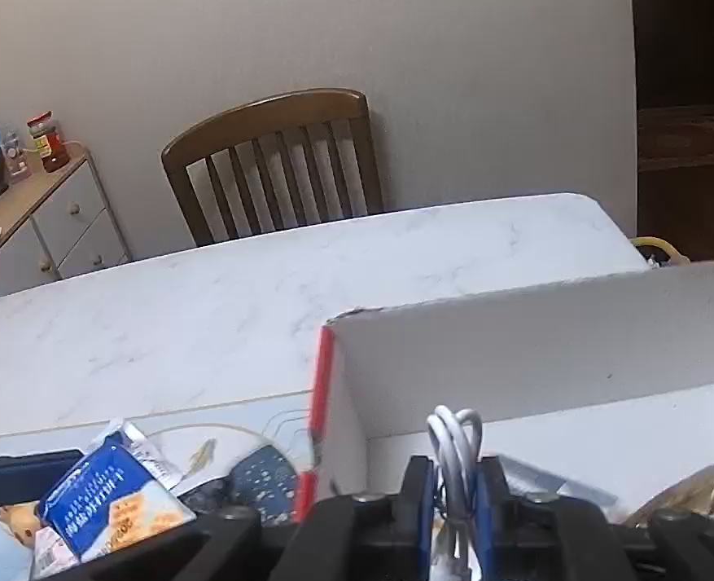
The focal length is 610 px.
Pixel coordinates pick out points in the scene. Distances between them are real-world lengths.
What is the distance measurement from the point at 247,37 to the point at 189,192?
351mm

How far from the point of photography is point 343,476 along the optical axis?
1.133ft

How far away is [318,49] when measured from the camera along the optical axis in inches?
48.08

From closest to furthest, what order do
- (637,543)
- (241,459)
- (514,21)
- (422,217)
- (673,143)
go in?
(637,543) < (241,459) < (422,217) < (514,21) < (673,143)

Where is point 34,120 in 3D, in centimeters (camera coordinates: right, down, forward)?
(-76.5, -39.8, 123.5)

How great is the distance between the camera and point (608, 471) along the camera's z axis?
1.168 feet

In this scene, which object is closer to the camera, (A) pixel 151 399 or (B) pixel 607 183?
(A) pixel 151 399

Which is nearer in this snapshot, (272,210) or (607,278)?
(607,278)

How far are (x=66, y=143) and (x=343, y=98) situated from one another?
703mm

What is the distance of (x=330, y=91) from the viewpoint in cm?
121.2

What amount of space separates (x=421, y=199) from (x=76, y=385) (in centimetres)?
97.4

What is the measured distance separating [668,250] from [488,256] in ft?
3.01

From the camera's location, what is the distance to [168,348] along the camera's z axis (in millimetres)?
605

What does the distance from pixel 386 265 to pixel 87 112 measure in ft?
3.39

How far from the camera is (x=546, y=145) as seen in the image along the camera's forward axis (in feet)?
4.30

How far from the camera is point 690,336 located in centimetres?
36.3

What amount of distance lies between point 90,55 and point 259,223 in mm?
573

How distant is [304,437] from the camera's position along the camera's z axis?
1.492 feet

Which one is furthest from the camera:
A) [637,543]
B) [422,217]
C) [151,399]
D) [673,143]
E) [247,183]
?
[673,143]

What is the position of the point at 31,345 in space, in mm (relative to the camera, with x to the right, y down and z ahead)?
(-418, 61, 691)

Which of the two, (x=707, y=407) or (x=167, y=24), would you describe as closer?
(x=707, y=407)

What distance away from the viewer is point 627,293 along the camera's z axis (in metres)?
0.35

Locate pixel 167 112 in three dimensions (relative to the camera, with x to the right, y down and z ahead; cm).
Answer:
(-44.3, -40.4, 130.4)
